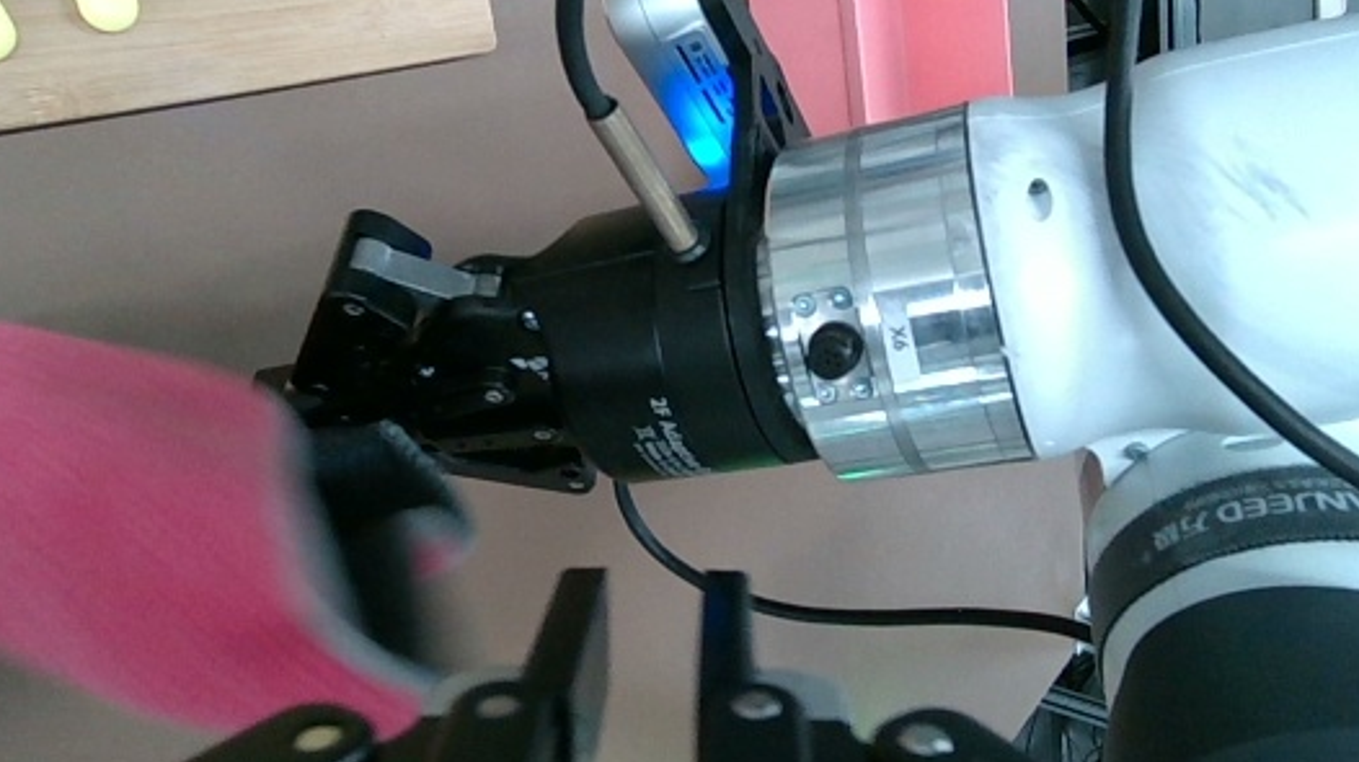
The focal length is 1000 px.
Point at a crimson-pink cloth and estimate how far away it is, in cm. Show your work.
Pixel: (104, 512)
Edge pixels: (117, 702), (192, 366)
Size in pixels = sqrt((192 - 117)^2 + (702 - 366)^2) = 344 px
True size ≈ 7.7 cm
Depth = focal length * true size / size in pixels = 1000 * 7.7 / 344 = 22.4 cm
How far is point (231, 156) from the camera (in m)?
0.47
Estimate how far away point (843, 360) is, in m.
0.26
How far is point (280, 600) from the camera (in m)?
0.22
